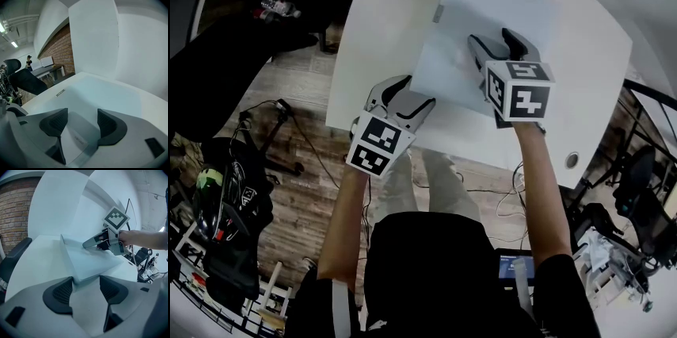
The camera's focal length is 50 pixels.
Measured from the camera, pixel (x=96, y=240) is 17.1 centimeters away.
Measured from the camera, pixel (x=50, y=278) is 11.3 centimeters away.
The distance between the lens and pixel (x=111, y=220) is 11.6 centimeters.
